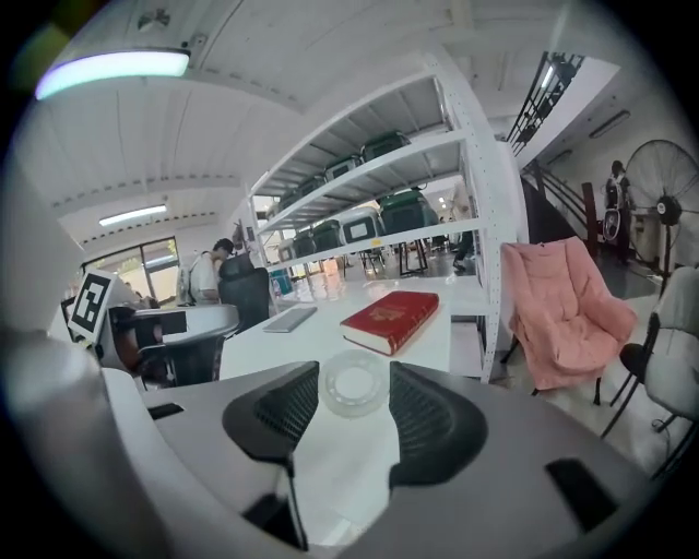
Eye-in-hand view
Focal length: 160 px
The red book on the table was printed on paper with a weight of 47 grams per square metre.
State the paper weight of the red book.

47 grams per square metre

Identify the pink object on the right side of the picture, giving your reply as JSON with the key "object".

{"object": "padded armchair"}

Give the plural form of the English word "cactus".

Cacti (or cactuses)

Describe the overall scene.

A wide-angle view from a gripper shows a bright indoor workspace with a white tabletop ahead, holding a thick red item and a flat grey one. Tall white shelves stocked with bins stand behind it, with seating and a large fan to the right. A person in a light top is at the left, near some windows.

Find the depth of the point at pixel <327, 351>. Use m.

0.44 m

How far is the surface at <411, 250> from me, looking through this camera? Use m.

4.19 m

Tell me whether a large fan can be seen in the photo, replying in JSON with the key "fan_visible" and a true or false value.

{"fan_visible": true}

